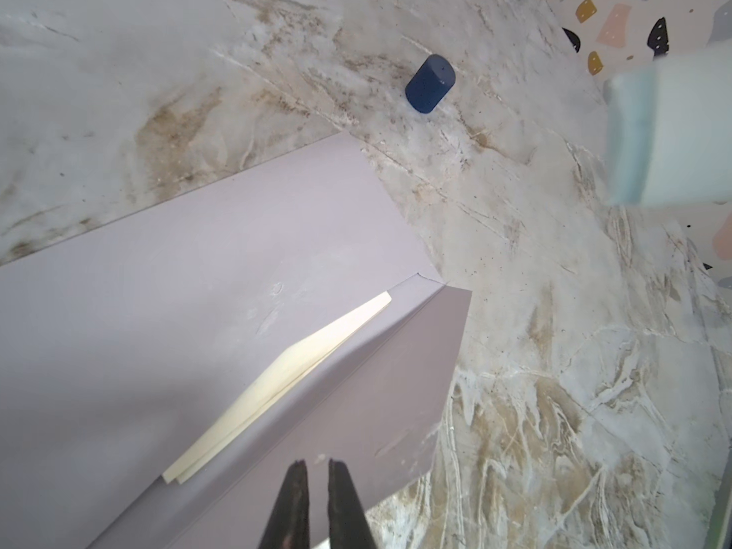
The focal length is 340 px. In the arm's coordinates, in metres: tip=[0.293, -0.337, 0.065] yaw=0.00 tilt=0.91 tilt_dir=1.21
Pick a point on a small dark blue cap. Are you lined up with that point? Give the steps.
Small dark blue cap: pixel (432, 80)
Where the gripper would land if lowered straight down: (264, 471)
Gap right in the image ≈ 0.097 m
Gap up in the image ≈ 0.221 m
Image right, in the arm's axes = (cos(yaw), sin(yaw)) = (cos(0.00), sin(0.00)) = (1.000, 0.000)
Image up, in the arm's axes = (-sin(yaw), cos(yaw)) = (0.000, 1.000)
Move = gap right × image right + gap up × image up = 0.097 × (1.000, 0.000) + 0.221 × (0.000, 1.000) = (0.097, 0.221) m
Goal = tip + move = (0.293, -0.337) + (0.097, 0.221) = (0.390, -0.116) m
Length of the move = √(0.097² + 0.221²) = 0.241 m
Lined up (within 0.02 m)? 0.241 ≥ 0.02, so no
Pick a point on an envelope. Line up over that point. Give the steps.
Envelope: pixel (58, 372)
Where the gripper would land if lowered straight down: (264, 471)
Gap right in the image ≈ -0.077 m
Gap up in the image ≈ 0.033 m
Image right, in the arm's axes = (cos(yaw), sin(yaw)) = (cos(0.00), sin(0.00)) = (1.000, 0.000)
Image up, in the arm's axes = (-sin(yaw), cos(yaw)) = (0.000, 1.000)
Move = gap right × image right + gap up × image up = -0.077 × (1.000, 0.000) + 0.033 × (0.000, 1.000) = (-0.077, 0.033) m
Goal = tip + move = (0.293, -0.337) + (-0.077, 0.033) = (0.216, -0.304) m
Length of the move = √((-0.077)² + 0.033²) = 0.084 m
Lined up already (within 0.02 m)? 0.084 ≥ 0.02, so no
